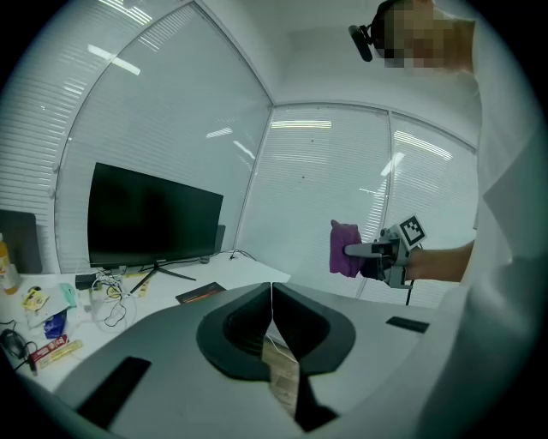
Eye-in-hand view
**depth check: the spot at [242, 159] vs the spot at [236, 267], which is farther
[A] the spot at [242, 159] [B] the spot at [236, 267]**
A

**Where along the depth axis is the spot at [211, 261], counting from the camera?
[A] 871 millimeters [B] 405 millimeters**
A

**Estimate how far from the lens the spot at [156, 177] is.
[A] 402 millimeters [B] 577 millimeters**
A

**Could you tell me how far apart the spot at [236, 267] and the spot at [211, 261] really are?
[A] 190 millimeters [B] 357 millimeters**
A

